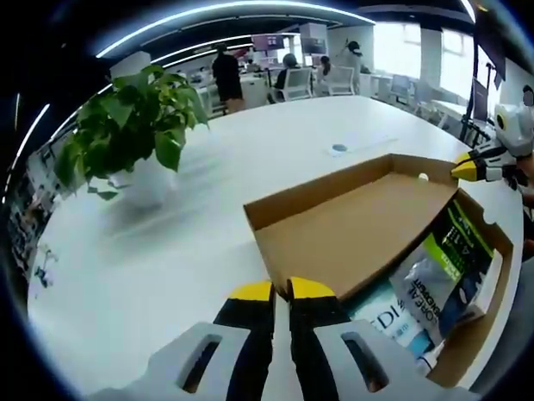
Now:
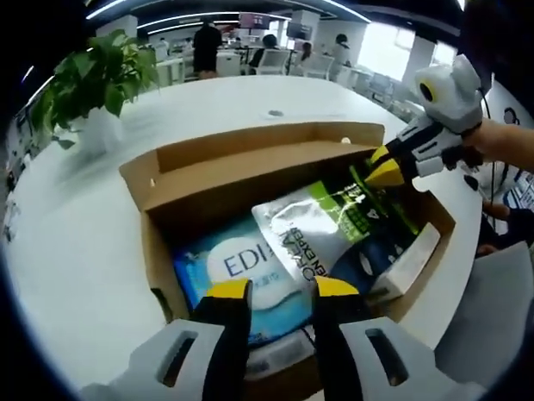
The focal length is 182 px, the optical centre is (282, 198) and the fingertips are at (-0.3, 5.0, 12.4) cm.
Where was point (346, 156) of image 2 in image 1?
[443, 207]
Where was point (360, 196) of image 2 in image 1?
[456, 236]
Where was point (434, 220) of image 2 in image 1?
[499, 245]
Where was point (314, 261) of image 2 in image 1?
[433, 305]
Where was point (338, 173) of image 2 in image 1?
[442, 223]
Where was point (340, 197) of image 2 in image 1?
[444, 244]
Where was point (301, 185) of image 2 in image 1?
[417, 243]
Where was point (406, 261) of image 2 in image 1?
[486, 285]
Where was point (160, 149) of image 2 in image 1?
[249, 205]
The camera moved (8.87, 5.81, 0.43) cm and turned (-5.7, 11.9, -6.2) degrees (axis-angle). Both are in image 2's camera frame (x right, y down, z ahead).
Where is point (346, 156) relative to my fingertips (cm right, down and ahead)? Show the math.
In image 1: (443, 207)
Lens distortion: too large to triangulate
Depth by eye: about 19.8 cm
Right of the camera: about 7.4 cm
Down from the camera: about -4.9 cm
From the fingertips = (right, down, depth) - fingertips = (7.4, -4.9, 19.8) - (-0.3, 5.0, 12.4) = (7.7, -9.9, 7.4) cm
Between the fingers? no
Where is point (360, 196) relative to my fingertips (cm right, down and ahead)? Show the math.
In image 1: (456, 236)
Lens distortion: too large to triangulate
Depth by eye: about 18.7 cm
Right of the camera: about 8.5 cm
Down from the camera: about -0.3 cm
From the fingertips = (right, down, depth) - fingertips = (8.5, -0.3, 18.7) - (-0.3, 5.0, 12.4) = (8.8, -5.3, 6.3) cm
Between the fingers? no
